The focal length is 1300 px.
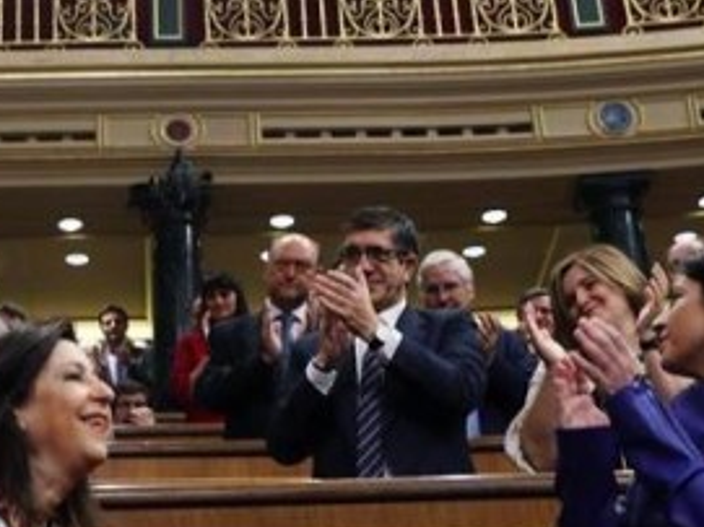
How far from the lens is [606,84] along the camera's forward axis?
7.20 meters

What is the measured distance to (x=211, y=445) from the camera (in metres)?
3.91

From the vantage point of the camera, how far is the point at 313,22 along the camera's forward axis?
7.31 m

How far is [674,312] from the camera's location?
5.65ft

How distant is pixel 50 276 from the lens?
898cm

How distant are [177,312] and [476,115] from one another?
1.99 m

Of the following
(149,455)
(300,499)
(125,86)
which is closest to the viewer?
(300,499)

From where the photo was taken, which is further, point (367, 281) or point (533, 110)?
point (533, 110)

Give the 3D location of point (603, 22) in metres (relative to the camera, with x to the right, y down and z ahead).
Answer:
(1.39, -1.33, 7.25)

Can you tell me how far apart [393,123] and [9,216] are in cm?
235

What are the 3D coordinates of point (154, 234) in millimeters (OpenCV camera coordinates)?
(-1099, -158, 7196)

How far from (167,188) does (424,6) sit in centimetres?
177

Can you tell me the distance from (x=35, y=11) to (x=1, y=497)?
19.6 feet

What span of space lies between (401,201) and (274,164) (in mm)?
814

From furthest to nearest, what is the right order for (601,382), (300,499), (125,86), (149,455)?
(125,86), (149,455), (300,499), (601,382)

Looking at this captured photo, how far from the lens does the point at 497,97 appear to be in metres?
7.26

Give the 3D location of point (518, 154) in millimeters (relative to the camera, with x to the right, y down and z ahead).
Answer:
(922, -605, 7250)

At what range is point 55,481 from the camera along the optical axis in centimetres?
169

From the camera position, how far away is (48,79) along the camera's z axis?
22.9ft

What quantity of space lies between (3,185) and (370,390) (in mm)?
4902

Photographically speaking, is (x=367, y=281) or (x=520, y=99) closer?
(x=367, y=281)

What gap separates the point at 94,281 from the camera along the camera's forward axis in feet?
30.1
